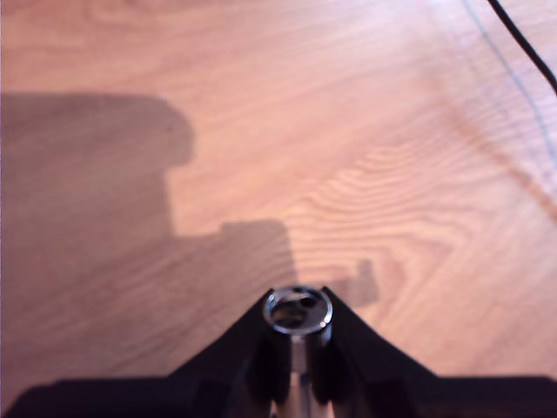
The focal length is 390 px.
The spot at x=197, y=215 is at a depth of 6.8 in.
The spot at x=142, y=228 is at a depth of 6.5 in.
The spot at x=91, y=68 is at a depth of 6.8 in.
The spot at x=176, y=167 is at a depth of 6.9 in.
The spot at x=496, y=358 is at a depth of 7.9 in.
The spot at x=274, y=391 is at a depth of 4.0 in.
